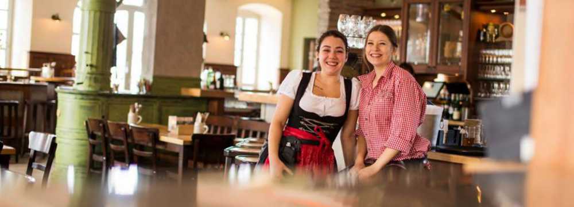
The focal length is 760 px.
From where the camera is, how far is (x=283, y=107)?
3.29 m

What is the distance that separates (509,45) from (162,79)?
481cm

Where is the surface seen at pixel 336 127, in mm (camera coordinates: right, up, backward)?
(210, -102, -3270)

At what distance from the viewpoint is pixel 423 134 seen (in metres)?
3.88

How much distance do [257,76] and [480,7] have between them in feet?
36.5

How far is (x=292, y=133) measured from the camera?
3293mm

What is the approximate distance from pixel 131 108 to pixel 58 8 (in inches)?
427

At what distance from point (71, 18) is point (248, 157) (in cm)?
1502

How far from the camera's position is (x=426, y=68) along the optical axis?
11.2m

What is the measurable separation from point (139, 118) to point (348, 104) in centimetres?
515

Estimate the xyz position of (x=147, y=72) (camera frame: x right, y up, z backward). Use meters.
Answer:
(-1.65, 0.37, -9.05)

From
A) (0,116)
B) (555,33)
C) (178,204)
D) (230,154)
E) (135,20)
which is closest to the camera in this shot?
(555,33)

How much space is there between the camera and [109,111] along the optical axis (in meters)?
8.53

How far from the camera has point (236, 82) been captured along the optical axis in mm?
18812

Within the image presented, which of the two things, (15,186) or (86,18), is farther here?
(86,18)

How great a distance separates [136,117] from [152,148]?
55.5 inches

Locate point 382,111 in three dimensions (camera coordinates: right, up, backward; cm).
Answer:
(39, -3, -316)

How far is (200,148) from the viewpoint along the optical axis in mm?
6203

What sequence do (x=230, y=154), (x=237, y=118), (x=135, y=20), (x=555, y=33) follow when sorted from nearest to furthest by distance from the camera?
(x=555, y=33), (x=230, y=154), (x=237, y=118), (x=135, y=20)

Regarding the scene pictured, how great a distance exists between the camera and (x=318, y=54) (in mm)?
3373

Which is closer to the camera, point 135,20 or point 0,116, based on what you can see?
point 0,116

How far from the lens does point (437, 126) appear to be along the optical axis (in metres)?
3.89

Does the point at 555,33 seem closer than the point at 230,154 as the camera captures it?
Yes
